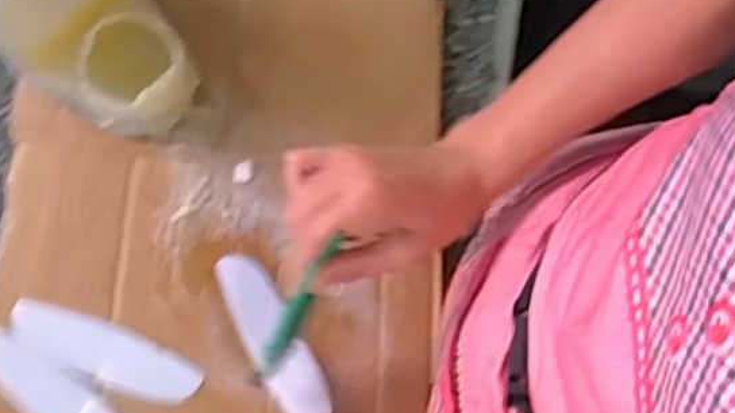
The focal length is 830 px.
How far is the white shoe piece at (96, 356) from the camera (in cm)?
57.9
